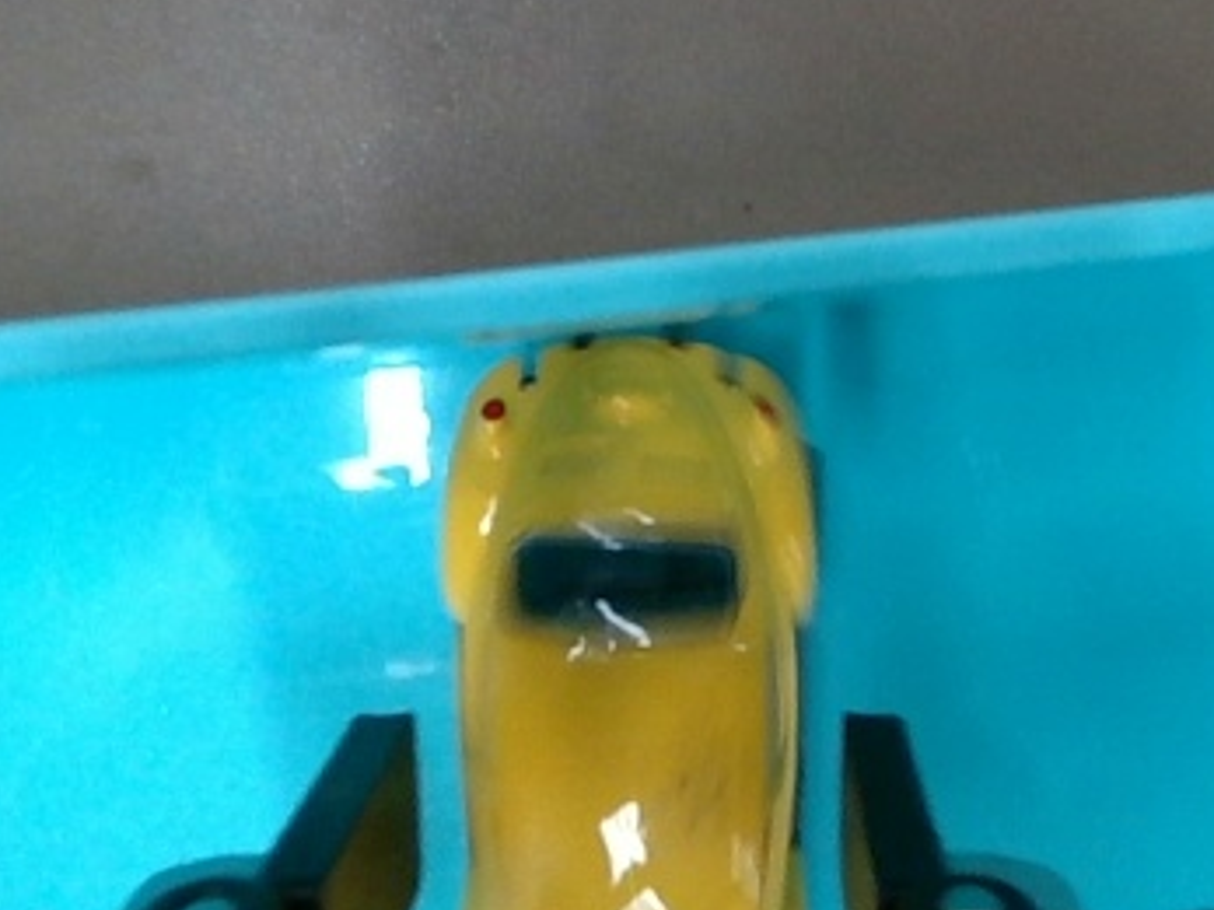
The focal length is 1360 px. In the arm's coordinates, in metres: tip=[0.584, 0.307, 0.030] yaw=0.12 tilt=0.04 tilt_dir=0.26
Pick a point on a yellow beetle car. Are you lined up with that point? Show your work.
Yellow beetle car: pixel (627, 729)
Where the gripper would land: (625, 783)
Gap right in the picture ~ 0.001 m
Gap up in the picture ~ 0.018 m
Picture right, in the arm's axes = (cos(yaw), sin(yaw)) = (cos(0.12), sin(0.12)) = (0.993, 0.120)
Picture up, in the arm's axes = (-sin(yaw), cos(yaw)) = (-0.120, 0.993)
Move = gap right * picture right + gap up * picture up = 0.001 * (0.993, 0.120) + 0.018 * (-0.120, 0.993) = (-0.001, 0.018) m
Target = tip + move = (0.584, 0.307) + (-0.001, 0.018) = (0.583, 0.325) m
Distance to move = sqrt((-0.001)**2 + 0.018**2) = 0.018 m
Lined up (within 0.02 m)? 0.018 < 0.02, so yes
